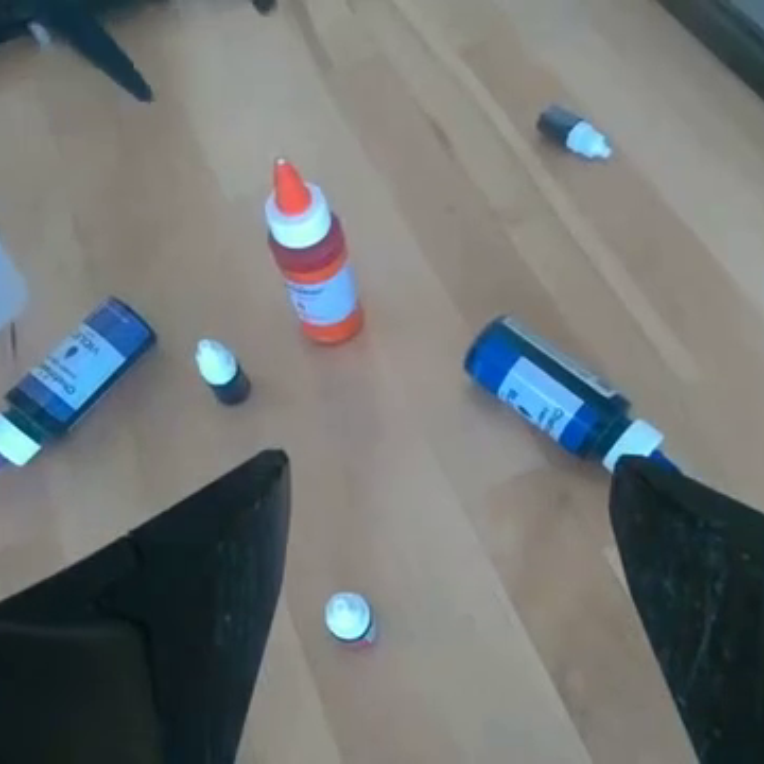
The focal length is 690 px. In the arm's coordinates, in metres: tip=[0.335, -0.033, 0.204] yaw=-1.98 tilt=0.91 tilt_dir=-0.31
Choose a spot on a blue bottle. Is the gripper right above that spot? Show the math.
Blue bottle: pixel (523, 370)
Spot straight below the gripper: (471, 687)
Gap right in the image ≈ 0.032 m
Gap up in the image ≈ 0.132 m
Image right, in the arm's axes = (cos(yaw), sin(yaw)) = (cos(-1.98), sin(-1.98)) = (-0.398, -0.917)
Image up, in the arm's axes = (-sin(yaw), cos(yaw)) = (0.917, -0.398)
Move = gap right × image right + gap up × image up = 0.032 × (-0.398, -0.917) + 0.132 × (0.917, -0.398) = (0.108, -0.082) m
Target = tip + move = (0.335, -0.033) + (0.108, -0.082) = (0.443, -0.115) m
Distance to move = √(0.108² + (-0.082)²) = 0.136 m
Lined up (within 0.02 m)? 0.136 ≥ 0.02, so no
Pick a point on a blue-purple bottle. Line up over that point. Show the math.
Blue-purple bottle: pixel (83, 368)
Spot straight below the gripper: (471, 687)
Gap right in the image ≈ -0.186 m
Gap up in the image ≈ 0.147 m
Image right, in the arm's axes = (cos(yaw), sin(yaw)) = (cos(-1.98), sin(-1.98)) = (-0.398, -0.917)
Image up, in the arm's axes = (-sin(yaw), cos(yaw)) = (0.917, -0.398)
Move = gap right × image right + gap up × image up = -0.186 × (-0.398, -0.917) + 0.147 × (0.917, -0.398) = (0.209, 0.112) m
Target = tip + move = (0.335, -0.033) + (0.209, 0.112) = (0.544, 0.079) m
Distance to move = √(0.209² + 0.112²) = 0.237 m
Already lined up (within 0.02 m)? 0.237 ≥ 0.02, so no
